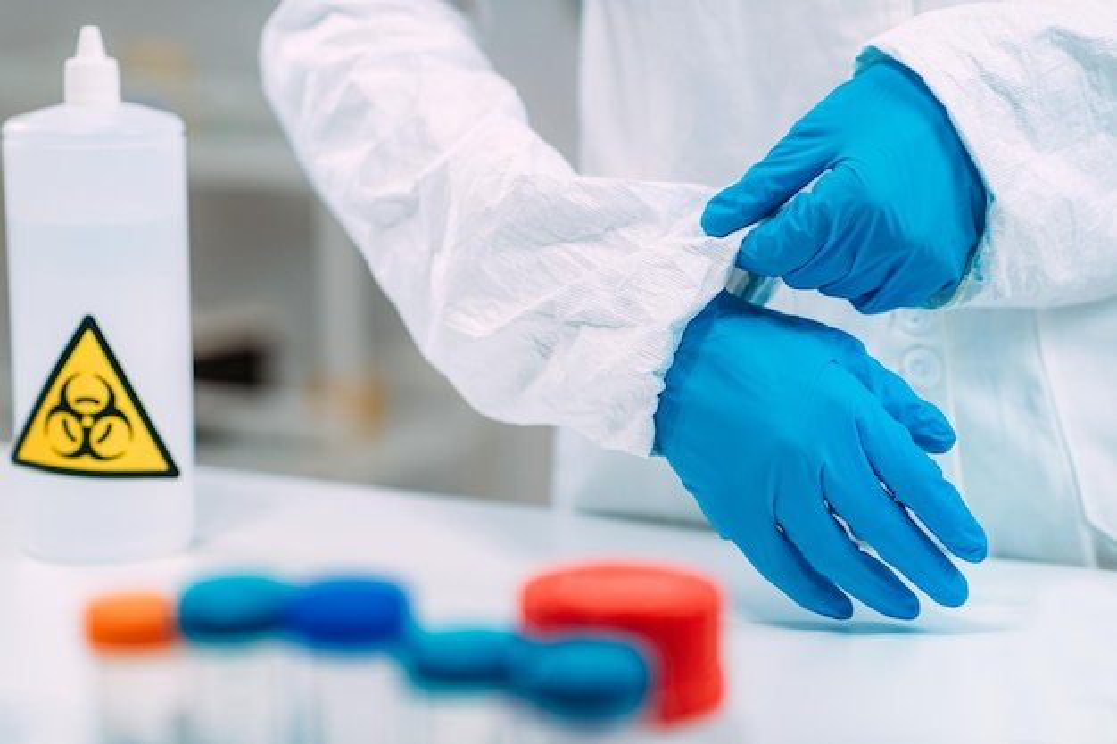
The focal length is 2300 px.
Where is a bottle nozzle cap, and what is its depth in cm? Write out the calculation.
Location: (91, 72)
Edges: (88, 25), (95, 104)
Span in pixels = √((95 - 88)² + (104 - 25)²) = 79 px
Actual span ≈ 3.4 cm
Distance from the camera = focal length × actual span / span in pixels = 2300 × 3.4 / 79 = 99.0 cm
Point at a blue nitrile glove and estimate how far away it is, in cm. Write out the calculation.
Location: (812, 461)
Edges: (687, 332), (959, 603)
Span in pixels = √((959 - 687)² + (603 - 332)²) = 384 px
Actual span ≈ 15.4 cm
Distance from the camera = focal length × actual span / span in pixels = 2300 × 15.4 / 384 = 92.2 cm
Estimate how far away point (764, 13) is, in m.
1.092
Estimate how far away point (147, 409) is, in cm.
101.1
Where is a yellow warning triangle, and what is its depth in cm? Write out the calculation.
Location: (91, 418)
Edges: (59, 357), (124, 477)
Span in pixels = √((124 - 59)² + (477 - 357)²) = 136 px
Actual span ≈ 5.9 cm
Distance from the camera = focal length × actual span / span in pixels = 2300 × 5.9 / 136 = 99.8 cm
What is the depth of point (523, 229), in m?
0.992
